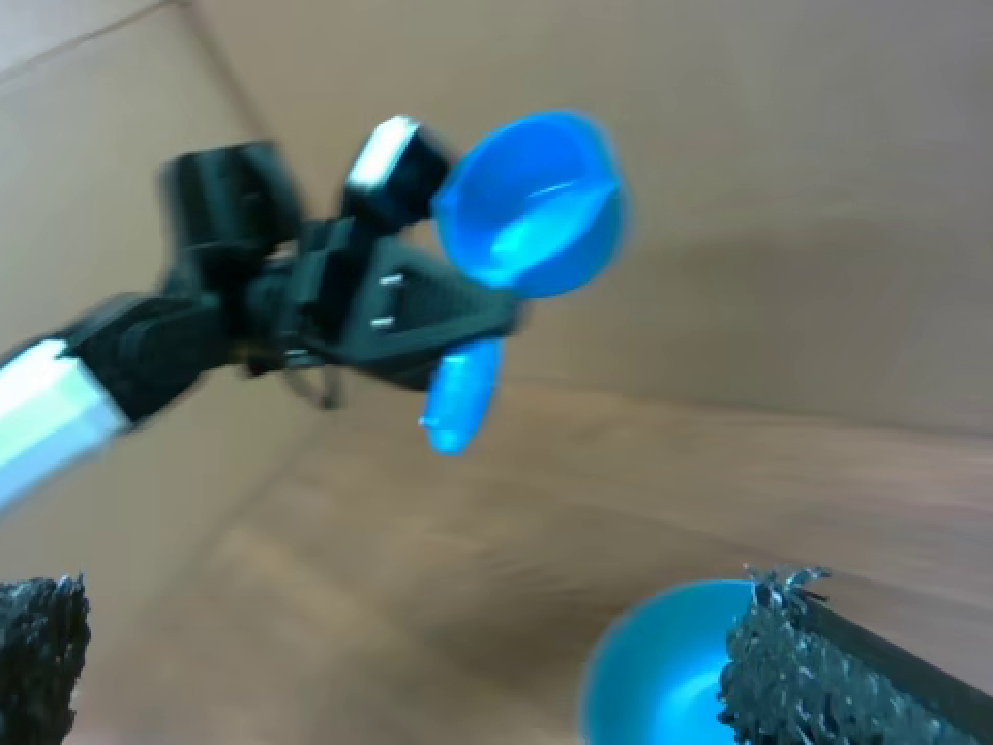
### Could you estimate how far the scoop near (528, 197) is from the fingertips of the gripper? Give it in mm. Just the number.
282

